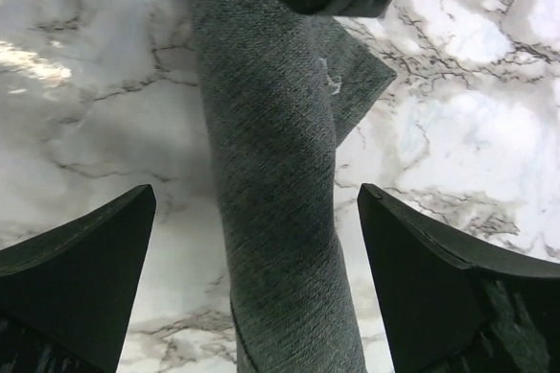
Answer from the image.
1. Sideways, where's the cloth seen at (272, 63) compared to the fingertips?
right: 0.7 cm
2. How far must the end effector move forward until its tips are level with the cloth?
approximately 2.8 cm
